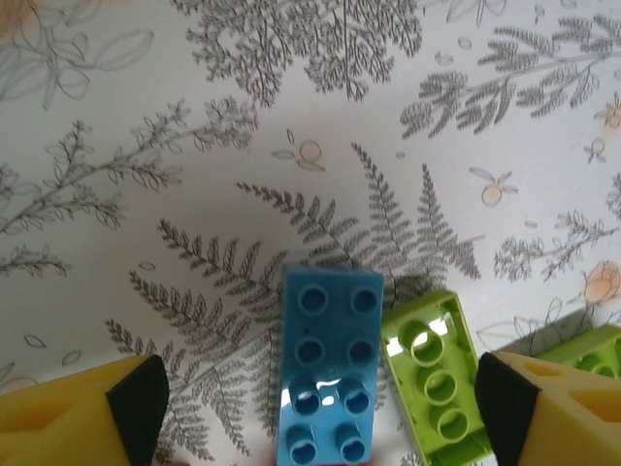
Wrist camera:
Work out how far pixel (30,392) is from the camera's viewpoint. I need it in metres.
0.072 m
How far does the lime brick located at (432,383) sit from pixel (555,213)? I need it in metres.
0.085 m
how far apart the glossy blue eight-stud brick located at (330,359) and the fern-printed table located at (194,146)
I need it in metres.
0.083 m
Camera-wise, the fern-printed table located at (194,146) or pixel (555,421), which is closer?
pixel (555,421)
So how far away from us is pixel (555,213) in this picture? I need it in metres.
0.153 m
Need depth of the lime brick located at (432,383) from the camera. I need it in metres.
0.140 m
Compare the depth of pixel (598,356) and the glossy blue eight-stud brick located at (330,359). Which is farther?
pixel (598,356)
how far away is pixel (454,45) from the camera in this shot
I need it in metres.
0.140 m
